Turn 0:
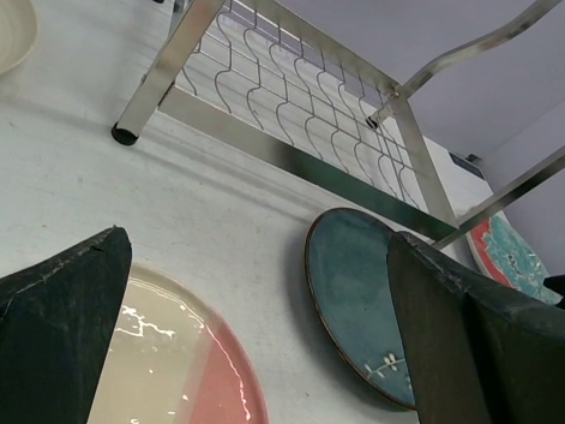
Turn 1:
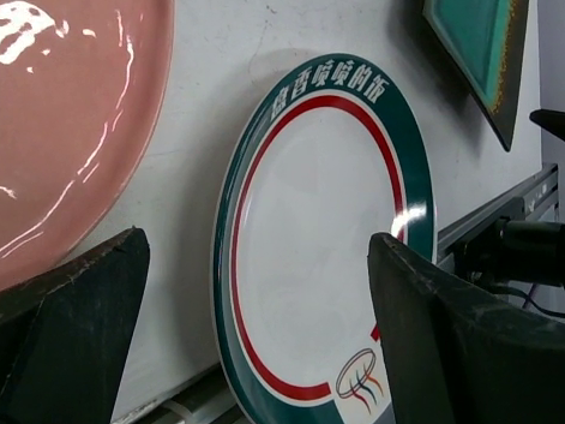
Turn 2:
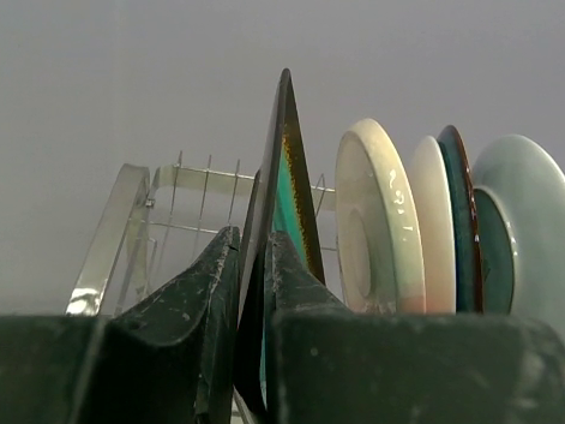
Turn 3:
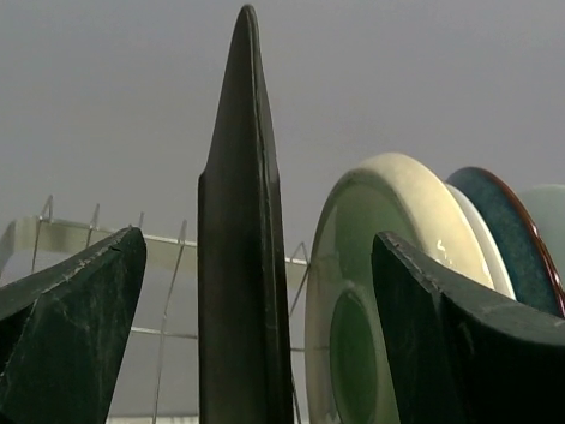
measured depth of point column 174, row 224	43 cm.
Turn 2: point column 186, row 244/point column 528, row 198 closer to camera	Point column 528, row 198.
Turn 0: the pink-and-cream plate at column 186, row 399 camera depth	31 cm.
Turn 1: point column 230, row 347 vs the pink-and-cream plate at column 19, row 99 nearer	The pink-and-cream plate at column 19, row 99.
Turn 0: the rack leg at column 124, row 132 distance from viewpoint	41 cm.
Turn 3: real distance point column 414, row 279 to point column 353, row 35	30 cm.
